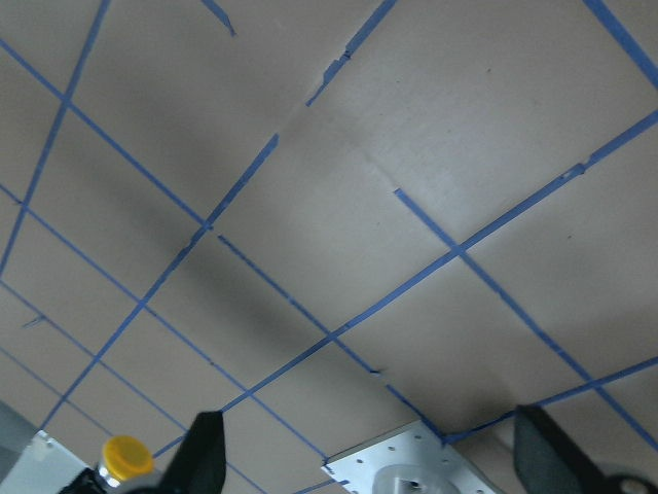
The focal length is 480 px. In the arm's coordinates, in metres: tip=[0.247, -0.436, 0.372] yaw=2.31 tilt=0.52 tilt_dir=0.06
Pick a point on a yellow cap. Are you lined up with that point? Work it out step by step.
Yellow cap: at (125, 453)
Where the gripper would land: (472, 125)
Gap right in the image ≈ -0.265 m
Gap up in the image ≈ -0.263 m
Image right, in the arm's axes = (cos(yaw), sin(yaw)) = (cos(2.31), sin(2.31)) = (-0.674, 0.739)
Image up, in the arm's axes = (-sin(yaw), cos(yaw)) = (-0.739, -0.674)
Move = gap right × image right + gap up × image up = -0.265 × (-0.674, 0.739) + (-0.263) × (-0.739, -0.674) = (0.373, -0.019) m
Target = tip + move = (0.247, -0.436) + (0.373, -0.019) = (0.620, -0.455) m
Length of the move = √(0.373² + (-0.019)²) = 0.373 m
Lined up (within 0.02 m)? 0.373 ≥ 0.02, so no
